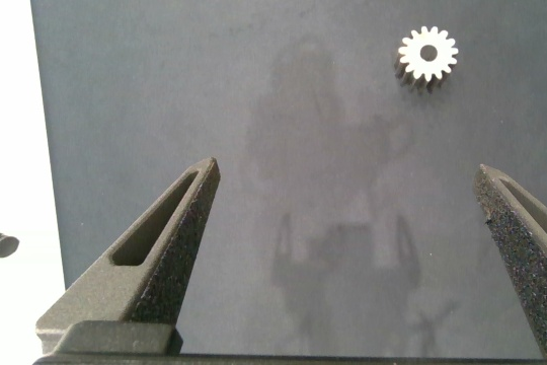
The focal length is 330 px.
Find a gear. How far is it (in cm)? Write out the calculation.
Pixel: (425, 61)
Endpoints: (400, 46), (451, 69)
Size in pixels = sqrt((451 - 400)^2 + (69 - 46)^2) = 56 px
Physical size ≈ 4.9 cm
Distance from the camera = focal length * physical size / size in pixels = 330 * 4.9 / 56 = 28.9 cm
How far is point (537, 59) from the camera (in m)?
0.315
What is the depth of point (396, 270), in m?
0.303
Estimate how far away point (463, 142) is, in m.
0.311
